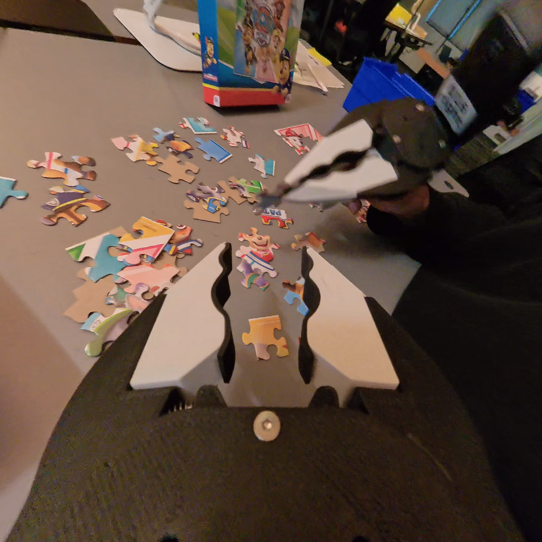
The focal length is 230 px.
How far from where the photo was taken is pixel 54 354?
156mm

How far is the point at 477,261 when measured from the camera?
277mm

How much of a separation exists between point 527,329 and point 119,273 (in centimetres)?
34.5

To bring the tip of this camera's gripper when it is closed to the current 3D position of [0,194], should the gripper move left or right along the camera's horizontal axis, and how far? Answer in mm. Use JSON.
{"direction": "left", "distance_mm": 226}

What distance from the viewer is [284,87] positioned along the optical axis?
1.407 feet

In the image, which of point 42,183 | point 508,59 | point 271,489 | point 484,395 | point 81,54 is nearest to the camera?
point 271,489

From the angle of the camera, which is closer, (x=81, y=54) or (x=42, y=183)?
(x=42, y=183)

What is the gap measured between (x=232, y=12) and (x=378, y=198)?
32.9 centimetres

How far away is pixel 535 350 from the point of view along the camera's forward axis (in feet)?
0.578

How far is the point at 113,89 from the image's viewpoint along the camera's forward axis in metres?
0.303

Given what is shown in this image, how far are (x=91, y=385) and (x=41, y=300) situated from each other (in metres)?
0.161

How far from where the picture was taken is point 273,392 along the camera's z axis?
0.199 meters

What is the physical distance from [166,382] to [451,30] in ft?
25.254

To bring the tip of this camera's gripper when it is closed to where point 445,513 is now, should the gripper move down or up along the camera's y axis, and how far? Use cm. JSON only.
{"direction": "down", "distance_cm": 5.6}

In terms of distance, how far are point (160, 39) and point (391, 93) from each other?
0.488 m

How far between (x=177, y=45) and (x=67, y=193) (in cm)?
40.4

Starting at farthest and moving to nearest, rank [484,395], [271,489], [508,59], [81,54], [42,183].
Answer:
[81,54], [42,183], [484,395], [508,59], [271,489]

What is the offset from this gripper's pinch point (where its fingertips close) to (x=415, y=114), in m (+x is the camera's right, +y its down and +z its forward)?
(0.130, -0.126, 0.052)

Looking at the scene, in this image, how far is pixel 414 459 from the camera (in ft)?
0.149

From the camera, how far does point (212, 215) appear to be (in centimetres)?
26.8

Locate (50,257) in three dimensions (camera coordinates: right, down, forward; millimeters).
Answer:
(-177, -11, 183)

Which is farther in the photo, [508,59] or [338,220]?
[338,220]

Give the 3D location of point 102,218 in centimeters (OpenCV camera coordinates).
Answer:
(-15.9, -5.0, 21.5)

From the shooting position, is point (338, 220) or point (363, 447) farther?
point (338, 220)

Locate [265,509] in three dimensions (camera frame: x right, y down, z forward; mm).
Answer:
(-1, 41, 39)

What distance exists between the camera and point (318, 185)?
192mm

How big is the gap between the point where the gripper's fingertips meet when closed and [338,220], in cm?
24.3
